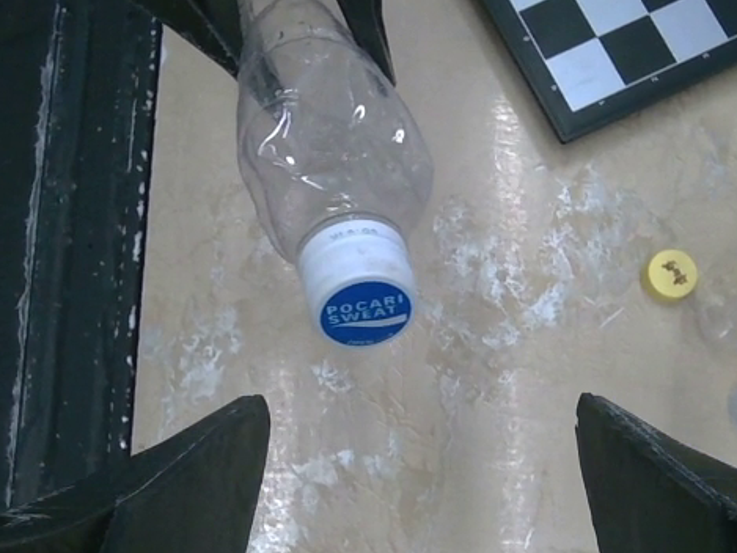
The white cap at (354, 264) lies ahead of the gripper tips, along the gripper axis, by 32 mm.
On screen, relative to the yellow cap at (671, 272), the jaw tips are lower.
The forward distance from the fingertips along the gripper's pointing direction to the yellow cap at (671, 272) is 174 mm.
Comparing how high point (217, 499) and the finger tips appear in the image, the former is lower.
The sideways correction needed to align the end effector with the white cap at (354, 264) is 17 mm left.
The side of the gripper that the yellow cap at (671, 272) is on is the right.
